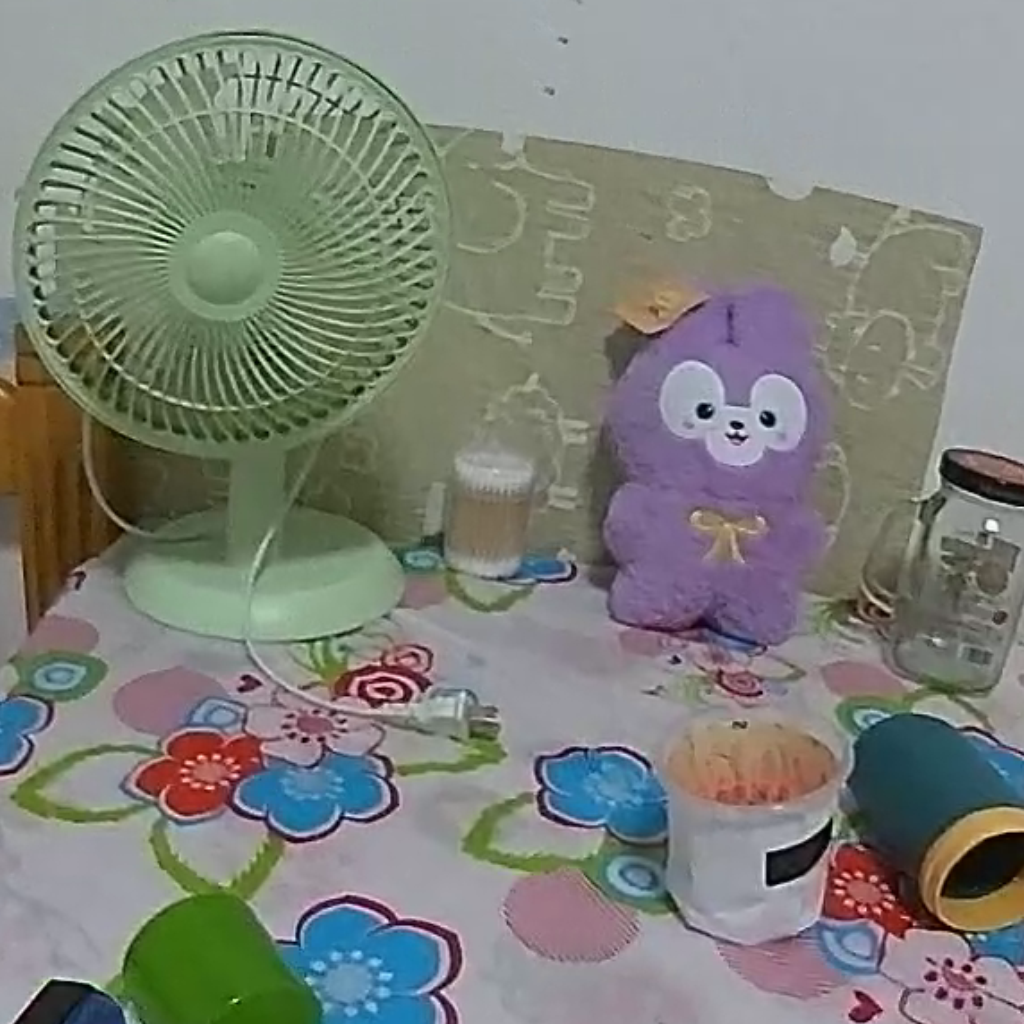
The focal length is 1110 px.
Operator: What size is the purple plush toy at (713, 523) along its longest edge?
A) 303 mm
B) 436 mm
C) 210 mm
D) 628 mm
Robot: C
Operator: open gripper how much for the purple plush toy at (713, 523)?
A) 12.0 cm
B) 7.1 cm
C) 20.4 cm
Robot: A
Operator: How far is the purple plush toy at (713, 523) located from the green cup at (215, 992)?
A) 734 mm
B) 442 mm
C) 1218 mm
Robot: B
